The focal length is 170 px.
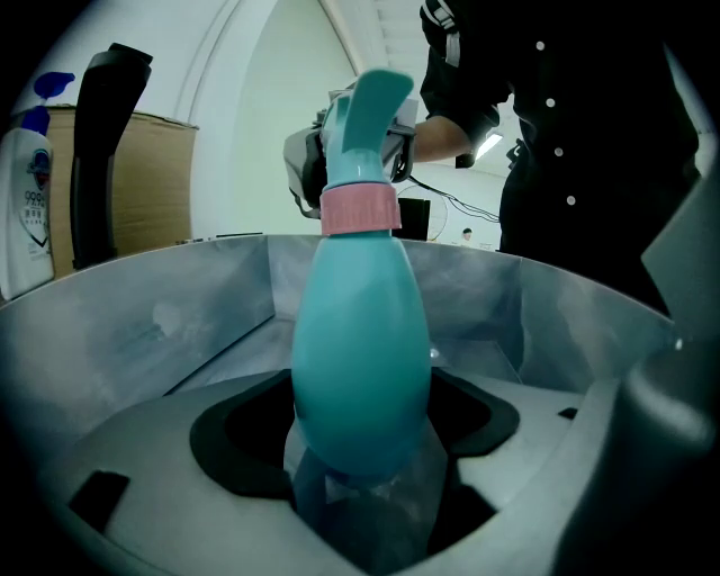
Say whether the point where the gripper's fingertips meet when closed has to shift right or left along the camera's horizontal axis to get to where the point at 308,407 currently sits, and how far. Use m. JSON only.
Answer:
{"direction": "left", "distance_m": 0.030}

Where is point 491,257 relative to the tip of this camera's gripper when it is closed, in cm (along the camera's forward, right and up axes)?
(6.9, 15.5, 8.9)

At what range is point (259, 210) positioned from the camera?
0.589m

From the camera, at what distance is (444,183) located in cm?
272.2

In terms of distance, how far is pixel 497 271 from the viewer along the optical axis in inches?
7.13

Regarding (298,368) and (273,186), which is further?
(273,186)

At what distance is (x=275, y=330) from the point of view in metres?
0.233

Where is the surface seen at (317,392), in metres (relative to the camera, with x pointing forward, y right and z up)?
(0.061, -0.017, -0.043)

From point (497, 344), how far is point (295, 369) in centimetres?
26.6

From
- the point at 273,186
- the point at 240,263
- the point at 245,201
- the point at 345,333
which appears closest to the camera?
the point at 345,333

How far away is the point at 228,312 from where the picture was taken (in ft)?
0.601

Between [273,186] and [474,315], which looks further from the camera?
[273,186]

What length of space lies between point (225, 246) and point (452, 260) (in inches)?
10.81

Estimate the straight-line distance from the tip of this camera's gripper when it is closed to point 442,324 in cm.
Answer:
15.0

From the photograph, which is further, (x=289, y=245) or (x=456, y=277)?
(x=289, y=245)

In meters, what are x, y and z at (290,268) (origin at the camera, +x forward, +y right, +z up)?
(0.237, -0.101, 0.026)

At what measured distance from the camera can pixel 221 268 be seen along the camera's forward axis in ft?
0.547

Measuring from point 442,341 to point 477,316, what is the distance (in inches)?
2.32

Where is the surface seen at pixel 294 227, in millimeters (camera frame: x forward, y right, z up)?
(844, -349, 309)

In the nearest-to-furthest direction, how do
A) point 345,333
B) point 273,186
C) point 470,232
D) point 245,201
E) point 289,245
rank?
point 345,333 → point 289,245 → point 245,201 → point 273,186 → point 470,232

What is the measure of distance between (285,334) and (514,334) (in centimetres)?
30.9

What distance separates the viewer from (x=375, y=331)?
0.057 m

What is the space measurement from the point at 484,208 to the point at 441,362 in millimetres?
3757

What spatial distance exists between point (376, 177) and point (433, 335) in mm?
222

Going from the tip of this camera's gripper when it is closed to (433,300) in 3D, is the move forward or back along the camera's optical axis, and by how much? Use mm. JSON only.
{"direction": "forward", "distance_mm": 101}

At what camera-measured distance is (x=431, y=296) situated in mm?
210

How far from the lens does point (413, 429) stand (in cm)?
6.4
